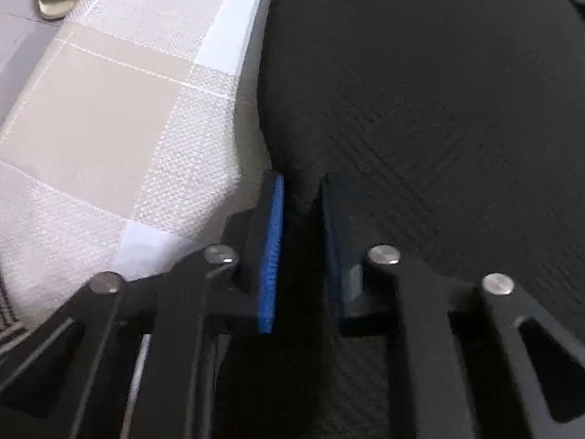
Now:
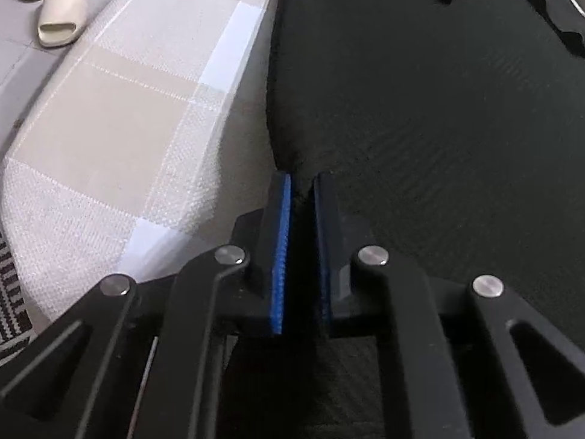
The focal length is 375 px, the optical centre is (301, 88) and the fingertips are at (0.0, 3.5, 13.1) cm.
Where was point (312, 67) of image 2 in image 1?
[318, 43]
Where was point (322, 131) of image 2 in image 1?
[325, 120]
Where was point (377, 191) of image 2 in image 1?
[389, 183]
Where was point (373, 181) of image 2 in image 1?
[384, 171]
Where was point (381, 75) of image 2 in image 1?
[394, 50]
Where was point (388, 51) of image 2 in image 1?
[401, 23]
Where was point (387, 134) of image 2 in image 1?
[400, 118]
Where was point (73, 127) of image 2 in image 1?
[59, 119]
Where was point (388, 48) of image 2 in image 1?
[401, 19]
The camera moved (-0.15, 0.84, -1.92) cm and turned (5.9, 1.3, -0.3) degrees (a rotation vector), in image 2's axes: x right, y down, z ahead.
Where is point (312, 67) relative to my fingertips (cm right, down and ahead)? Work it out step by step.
In image 1: (318, 43)
Lens distortion: small
Without the rotation = (318, 43) rotated by (-5.9, -1.3, 0.3) degrees = (310, 82)
Shift in y = 82 - 67 = 15 px
Pixels from centre = 82 - 88 = -6 px
Depth = (focal length * move down - pixels from centre * move ahead) / shift = (375 * 0.84 - (-6) * (-1.92)) / 15 = (315 - 11.52) / 15 = 303.48 / 15 = 20.2 cm
Right of the camera = (x - centre x) * depth / focal length = (312 - 301) * 20.2 / 375 = 0.6 cm
Down from the camera = (y - centre y) * depth / focal length = (67 - 88) * 20.2 / 375 = -1.1 cm
From the fingertips = (right, down, depth) - fingertips = (0.6, -1.1, 20.2) - (0.0, 3.5, 13.1) = (0.6, -4.6, 7.1) cm
Between the fingers? no
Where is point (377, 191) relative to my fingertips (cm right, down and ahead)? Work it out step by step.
In image 1: (389, 183)
Lens distortion: small
Without the rotation = (389, 183) rotated by (-5.9, -1.3, 0.3) degrees = (382, 225)
Shift in y = 225 - 191 = 34 px
Pixels from centre = 225 - 88 = 137 px
Depth = (focal length * move down - pixels from centre * move ahead) / shift = (375 * 0.84 - 137 * (-1.92)) / 34 = (315 - (-263.04)) / 34 = 578.04 / 34 = 17.0 cm
Right of the camera ~ 3.6 cm
Down from the camera ~ 4.9 cm
From the fingertips = (right, down, depth) - fingertips = (3.6, 4.9, 17.0) - (0.0, 3.5, 13.1) = (3.6, 1.4, 3.9) cm
Between the fingers? no
